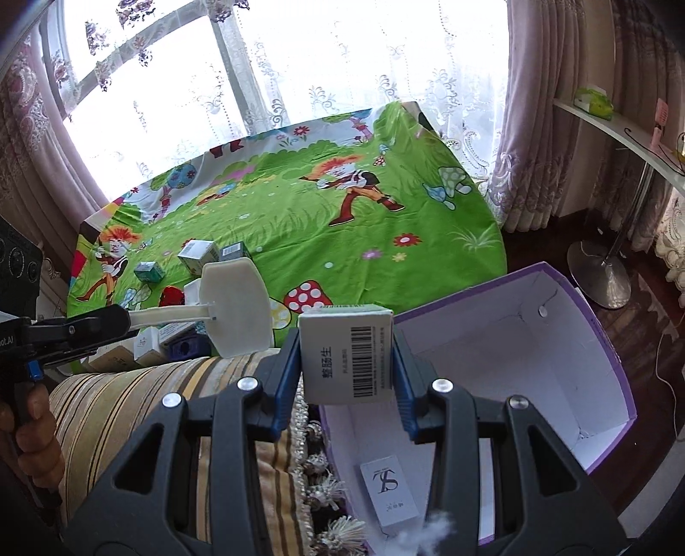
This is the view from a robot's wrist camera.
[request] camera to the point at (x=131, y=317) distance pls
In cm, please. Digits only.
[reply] 10.8
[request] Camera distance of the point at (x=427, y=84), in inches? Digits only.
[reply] 26.5
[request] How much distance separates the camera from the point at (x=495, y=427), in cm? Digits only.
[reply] 6.1
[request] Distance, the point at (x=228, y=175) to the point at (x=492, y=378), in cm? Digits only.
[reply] 73.3
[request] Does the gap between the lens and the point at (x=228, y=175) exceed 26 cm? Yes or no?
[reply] Yes
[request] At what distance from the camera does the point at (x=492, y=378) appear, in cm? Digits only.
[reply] 28.4
